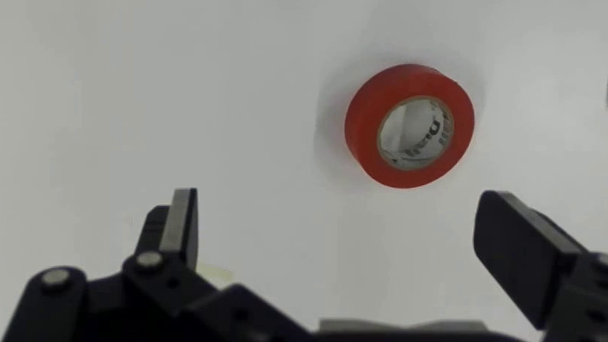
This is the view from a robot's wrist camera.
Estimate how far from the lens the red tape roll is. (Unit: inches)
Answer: The photo places the red tape roll at a depth of 11.2 inches.
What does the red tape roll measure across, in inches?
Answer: A gripper closing on the red tape roll needs an opening of about 2.5 inches.
